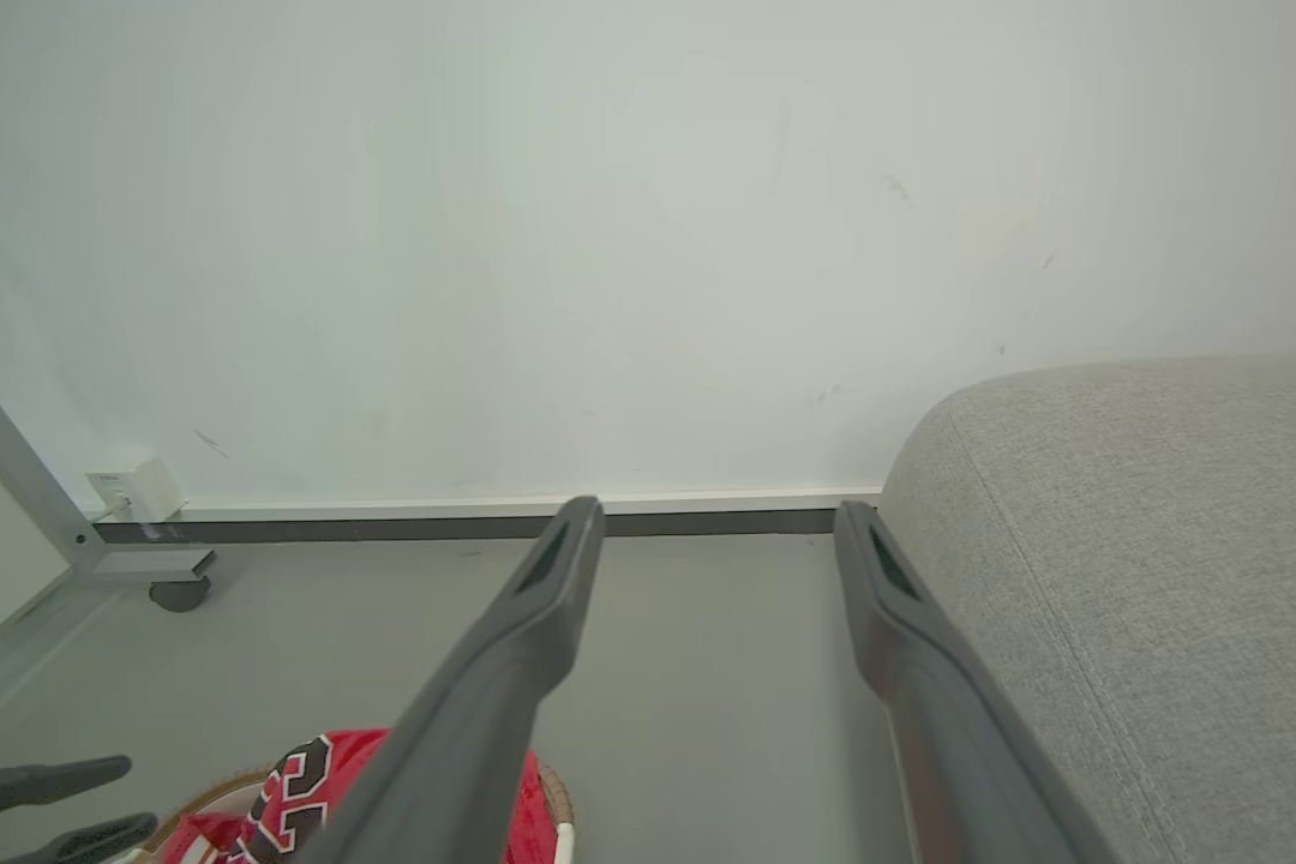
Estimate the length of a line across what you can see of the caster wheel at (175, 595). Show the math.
Real size ~ 7.6 cm
Edge pixels: (150, 599), (209, 592)
Size in the image = sqrt((209 - 150)**2 + (599 - 592)**2) = 59 px
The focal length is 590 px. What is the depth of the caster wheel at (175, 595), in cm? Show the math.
Depth = focal length * real size / size in the image = 590 * 7.6 / 59 = 76.0 cm
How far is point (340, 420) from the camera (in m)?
0.758
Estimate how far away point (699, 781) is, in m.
0.539
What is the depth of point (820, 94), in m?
0.519
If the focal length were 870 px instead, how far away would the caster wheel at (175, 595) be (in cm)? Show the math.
Depth = focal length * real size / size in the image = 870 * 7.6 / 59 = 112.1 cm
